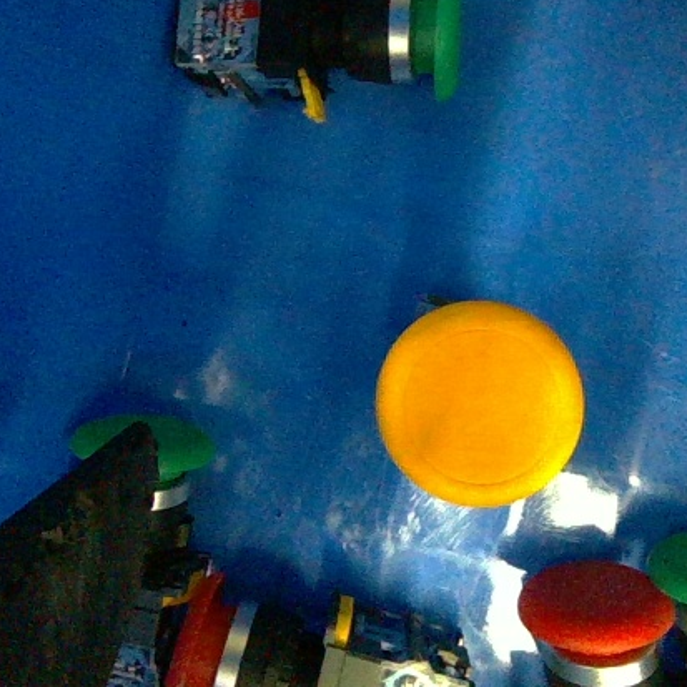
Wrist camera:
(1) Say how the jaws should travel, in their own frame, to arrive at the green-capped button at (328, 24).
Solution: 1.6 centimeters to the left, 4.6 centimeters up, 9.7 centimeters forward
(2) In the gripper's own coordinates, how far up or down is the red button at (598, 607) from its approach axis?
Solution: 7.4 centimeters down
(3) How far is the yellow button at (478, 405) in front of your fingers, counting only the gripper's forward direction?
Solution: 1.4 centimeters
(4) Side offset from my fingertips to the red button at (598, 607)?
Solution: 4.8 centimeters to the right
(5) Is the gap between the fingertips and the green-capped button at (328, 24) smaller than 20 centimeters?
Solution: Yes
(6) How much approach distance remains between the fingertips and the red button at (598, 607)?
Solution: 2.2 centimeters
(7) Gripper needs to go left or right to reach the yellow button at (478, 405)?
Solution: Right
